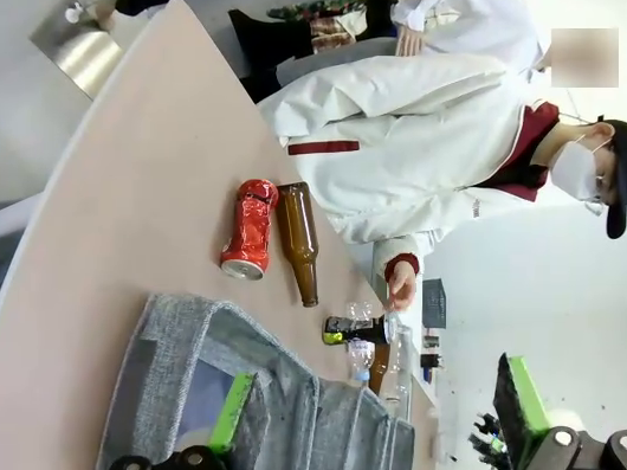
If I drew a straight line from point (341, 341) to point (28, 69), how long would it be, in centimeters? Number only. -> 125.5
Are the camera and point (180, 255) separated by more than 25 cm? (Y/N) -> Y
Distance from camera to point (341, 341) minus distance to point (291, 258): what is it, in centimeters? Number only. -> 13.9
Which is the more distant of point (417, 78) and point (28, 69)? -> point (28, 69)
Please compute the straight-line distance between point (28, 141) and point (574, 461). Measure in centimeters. Number only. -> 143.2
Nearer to camera: point (28, 141), or point (574, 461)? -> point (574, 461)
Point (180, 255) and point (417, 78): distance, in centimeters? Number only. -> 57.7
